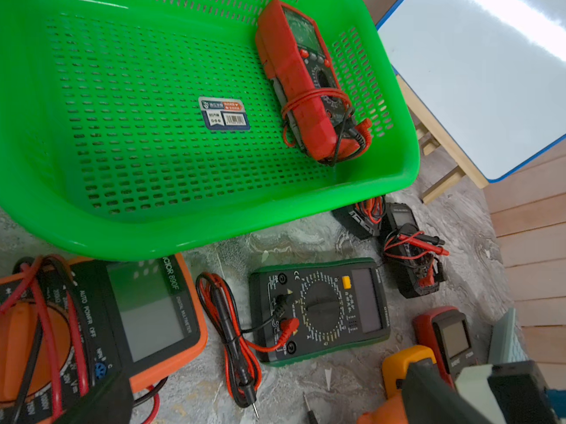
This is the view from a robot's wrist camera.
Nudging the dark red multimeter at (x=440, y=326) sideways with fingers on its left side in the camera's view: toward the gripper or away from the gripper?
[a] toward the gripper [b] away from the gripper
b
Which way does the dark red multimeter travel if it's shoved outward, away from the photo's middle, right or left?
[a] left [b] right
b
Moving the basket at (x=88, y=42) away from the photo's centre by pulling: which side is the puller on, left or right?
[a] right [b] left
b
